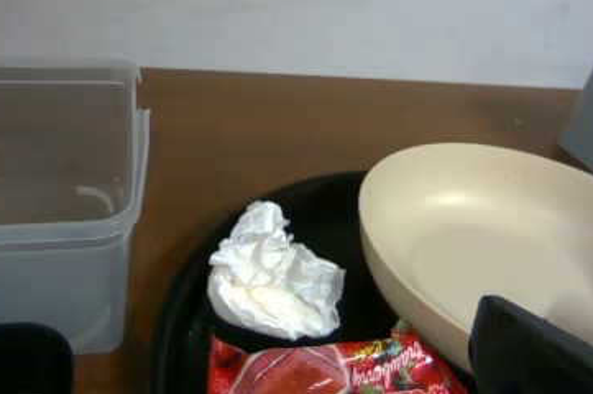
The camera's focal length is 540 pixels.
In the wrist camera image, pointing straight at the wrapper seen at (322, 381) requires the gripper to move down.
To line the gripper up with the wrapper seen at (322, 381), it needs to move 47 mm to the right.
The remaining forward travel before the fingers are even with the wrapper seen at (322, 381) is 97 mm.
